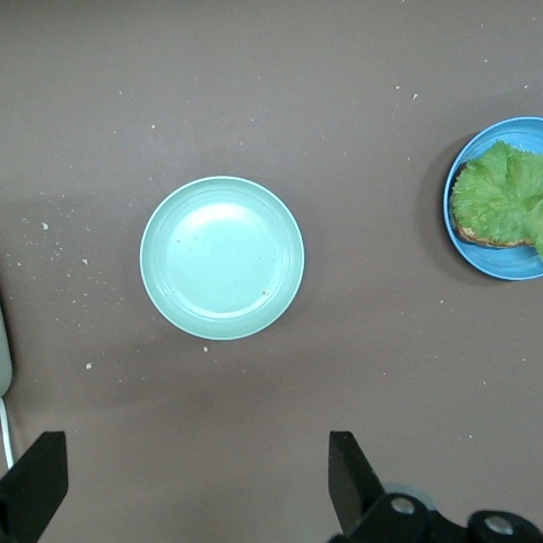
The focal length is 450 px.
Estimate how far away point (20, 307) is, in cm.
55.9
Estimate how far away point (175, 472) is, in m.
0.589
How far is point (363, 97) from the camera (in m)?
0.546
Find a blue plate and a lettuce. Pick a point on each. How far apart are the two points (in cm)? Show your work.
Blue plate: at (534, 134), depth ~ 55.1 cm
Lettuce: at (503, 187), depth ~ 52.8 cm
Gap across the image ~ 8.9 cm
Depth gap = 55.1 - 52.8 = 2.3 cm
Distance = sqrt(gap across the image**2 + depth gap**2) = sqrt(8.9**2 + 2.3**2) = 9.2 cm
